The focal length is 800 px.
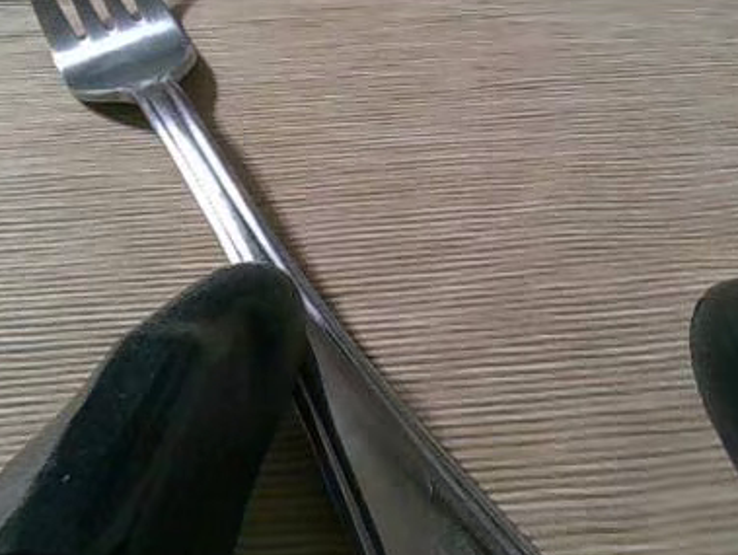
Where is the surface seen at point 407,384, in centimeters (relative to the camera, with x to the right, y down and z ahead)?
(0.5, 1.4, 10.4)

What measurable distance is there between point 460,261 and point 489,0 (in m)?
0.072

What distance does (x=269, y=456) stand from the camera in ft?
0.331

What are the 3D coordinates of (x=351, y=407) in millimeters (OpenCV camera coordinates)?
(-2, 17, 103)

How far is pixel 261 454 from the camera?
0.309 ft

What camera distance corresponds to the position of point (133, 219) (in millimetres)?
127

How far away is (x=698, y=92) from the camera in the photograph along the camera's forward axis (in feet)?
0.443

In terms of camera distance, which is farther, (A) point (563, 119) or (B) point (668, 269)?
(A) point (563, 119)

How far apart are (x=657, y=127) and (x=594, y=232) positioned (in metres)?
0.028

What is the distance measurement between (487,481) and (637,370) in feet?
0.083

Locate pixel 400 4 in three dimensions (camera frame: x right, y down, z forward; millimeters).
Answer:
(7, -57, 161)

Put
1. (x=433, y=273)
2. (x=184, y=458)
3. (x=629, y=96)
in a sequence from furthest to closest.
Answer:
(x=629, y=96) > (x=433, y=273) > (x=184, y=458)

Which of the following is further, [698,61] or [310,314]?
[698,61]

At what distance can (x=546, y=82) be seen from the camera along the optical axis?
140 millimetres

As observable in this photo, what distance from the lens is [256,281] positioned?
0.102 metres

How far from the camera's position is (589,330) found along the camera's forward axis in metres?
0.106

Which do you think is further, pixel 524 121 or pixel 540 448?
pixel 524 121

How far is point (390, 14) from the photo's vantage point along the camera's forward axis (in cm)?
15.9

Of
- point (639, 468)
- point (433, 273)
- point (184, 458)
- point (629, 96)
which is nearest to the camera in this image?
point (184, 458)

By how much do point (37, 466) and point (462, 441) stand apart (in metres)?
0.050

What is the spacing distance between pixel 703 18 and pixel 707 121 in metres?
0.033

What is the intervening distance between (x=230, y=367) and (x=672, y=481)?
53 millimetres

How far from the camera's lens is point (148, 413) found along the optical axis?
0.228ft
